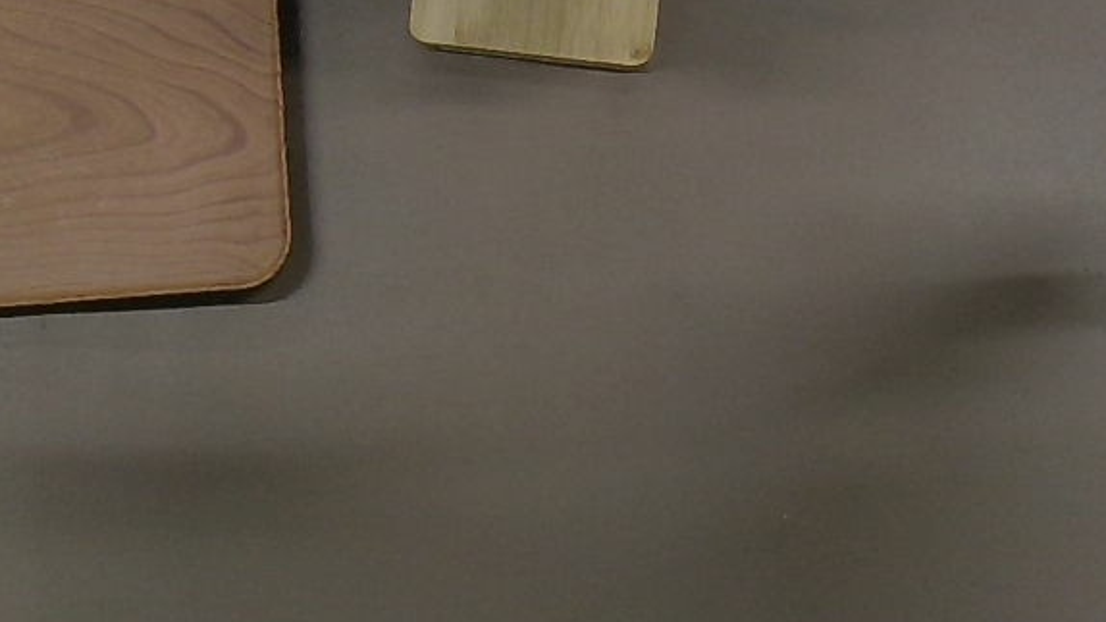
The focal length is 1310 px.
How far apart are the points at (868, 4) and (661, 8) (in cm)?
13.8
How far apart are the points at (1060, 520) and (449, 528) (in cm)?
39.3
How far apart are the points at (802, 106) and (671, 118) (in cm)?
8.7
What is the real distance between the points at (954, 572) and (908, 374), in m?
0.13
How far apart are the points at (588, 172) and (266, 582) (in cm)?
33.8
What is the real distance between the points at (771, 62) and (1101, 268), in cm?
25.5
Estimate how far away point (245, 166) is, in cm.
85.2
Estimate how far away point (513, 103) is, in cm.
87.3
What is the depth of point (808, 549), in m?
0.84
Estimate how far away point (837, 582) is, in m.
0.84
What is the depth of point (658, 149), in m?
0.87
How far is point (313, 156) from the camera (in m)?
0.87
